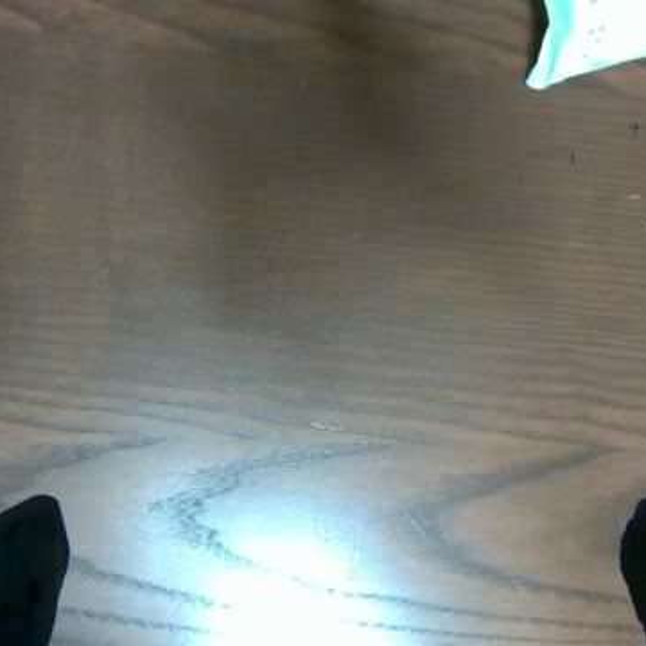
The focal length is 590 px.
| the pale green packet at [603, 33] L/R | Right. |
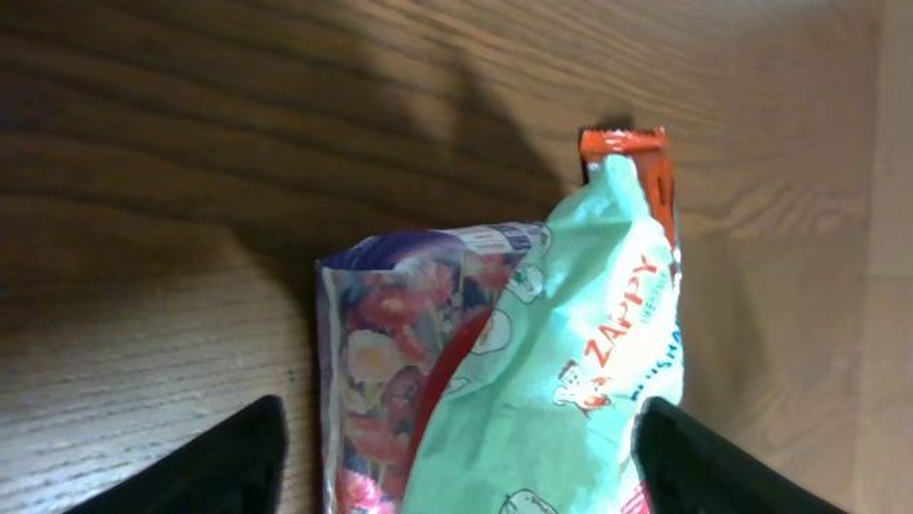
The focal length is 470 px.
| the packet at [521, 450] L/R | Right. |
